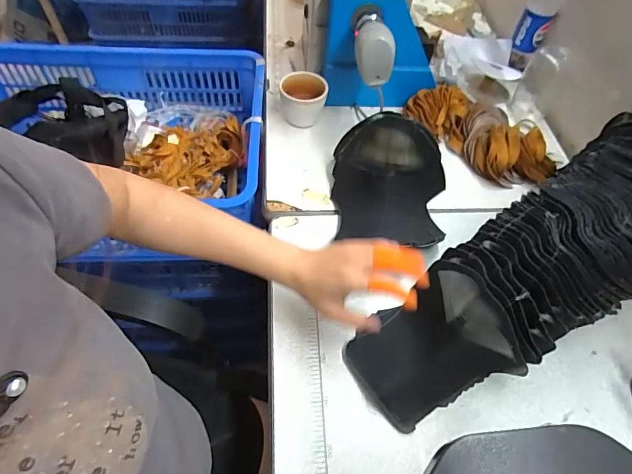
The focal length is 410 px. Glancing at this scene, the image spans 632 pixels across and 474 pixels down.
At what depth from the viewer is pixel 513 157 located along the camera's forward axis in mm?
648

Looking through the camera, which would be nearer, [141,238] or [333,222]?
[141,238]

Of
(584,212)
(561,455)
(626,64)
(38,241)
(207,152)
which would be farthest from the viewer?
(207,152)

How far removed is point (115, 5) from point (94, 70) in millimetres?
791

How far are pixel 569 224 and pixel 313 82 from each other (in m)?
0.472

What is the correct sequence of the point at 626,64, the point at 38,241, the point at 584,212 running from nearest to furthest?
1. the point at 38,241
2. the point at 584,212
3. the point at 626,64

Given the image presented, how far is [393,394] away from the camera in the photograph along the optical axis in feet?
1.488

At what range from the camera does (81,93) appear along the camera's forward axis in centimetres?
81.1

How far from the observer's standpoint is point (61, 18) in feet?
5.407

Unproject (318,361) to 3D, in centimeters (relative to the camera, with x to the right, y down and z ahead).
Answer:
(0.4, 14.8, 49.2)

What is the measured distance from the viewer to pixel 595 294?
1.324 feet

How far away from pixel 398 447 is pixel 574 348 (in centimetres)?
26.2

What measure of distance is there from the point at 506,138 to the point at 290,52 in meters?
0.484

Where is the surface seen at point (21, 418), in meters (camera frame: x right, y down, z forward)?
(-0.159, 0.098, 0.229)

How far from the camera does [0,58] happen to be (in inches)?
31.74

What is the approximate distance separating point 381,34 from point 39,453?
0.594 metres

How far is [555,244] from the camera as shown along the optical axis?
39.1 centimetres

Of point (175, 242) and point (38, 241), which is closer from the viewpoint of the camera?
point (38, 241)

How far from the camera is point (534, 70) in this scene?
74.9 cm

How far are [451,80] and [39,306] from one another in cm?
77.9

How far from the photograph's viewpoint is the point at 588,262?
38.8 cm

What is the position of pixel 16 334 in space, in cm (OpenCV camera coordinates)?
(-16.2, 5.3, 23.0)

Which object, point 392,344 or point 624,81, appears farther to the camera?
point 624,81
